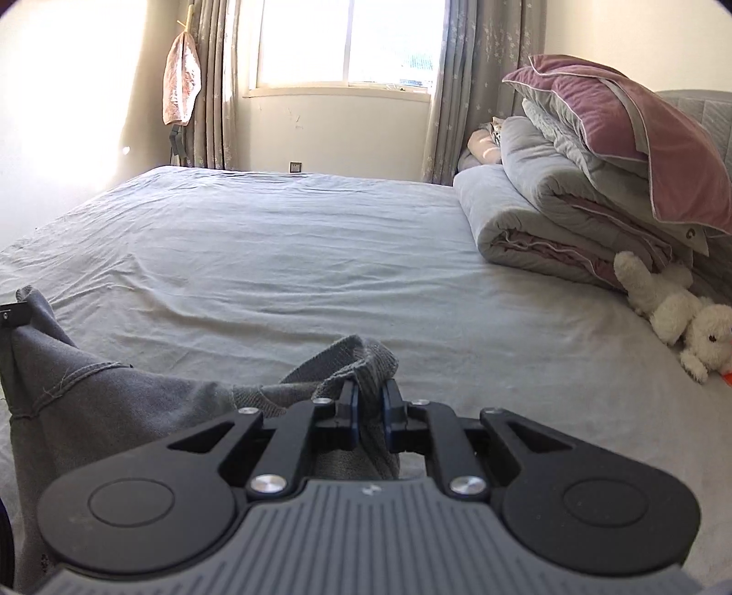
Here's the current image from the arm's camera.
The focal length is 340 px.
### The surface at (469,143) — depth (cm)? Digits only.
187.8

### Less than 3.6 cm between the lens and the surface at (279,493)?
No

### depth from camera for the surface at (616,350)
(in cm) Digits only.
41.1

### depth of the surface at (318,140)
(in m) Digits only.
2.184

